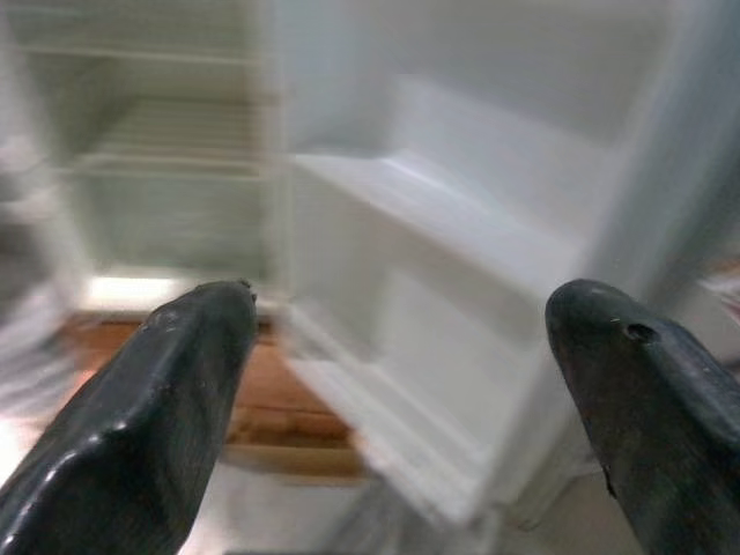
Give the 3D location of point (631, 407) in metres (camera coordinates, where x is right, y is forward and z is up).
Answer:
(0.040, 0.072, -0.020)

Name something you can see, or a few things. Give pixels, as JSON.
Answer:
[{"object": "fridge shelves", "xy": [161, 140]}]

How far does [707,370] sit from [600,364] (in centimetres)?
1.7

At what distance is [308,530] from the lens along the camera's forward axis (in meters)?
0.802

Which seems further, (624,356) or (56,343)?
(56,343)

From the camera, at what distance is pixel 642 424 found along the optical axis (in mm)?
70

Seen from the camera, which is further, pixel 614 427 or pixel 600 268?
pixel 600 268

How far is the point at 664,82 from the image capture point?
0.253 meters

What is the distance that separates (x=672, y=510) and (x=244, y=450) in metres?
0.863

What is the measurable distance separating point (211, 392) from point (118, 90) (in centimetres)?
90.7

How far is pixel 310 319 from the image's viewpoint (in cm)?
60.4

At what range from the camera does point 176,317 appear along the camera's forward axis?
2.91 inches

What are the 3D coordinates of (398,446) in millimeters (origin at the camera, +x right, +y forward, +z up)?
(30, 534, -193)

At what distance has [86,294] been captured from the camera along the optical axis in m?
0.795

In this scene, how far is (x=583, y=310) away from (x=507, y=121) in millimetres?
301

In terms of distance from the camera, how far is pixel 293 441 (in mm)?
849

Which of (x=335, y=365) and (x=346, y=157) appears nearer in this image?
(x=346, y=157)

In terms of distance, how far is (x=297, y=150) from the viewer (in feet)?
1.553
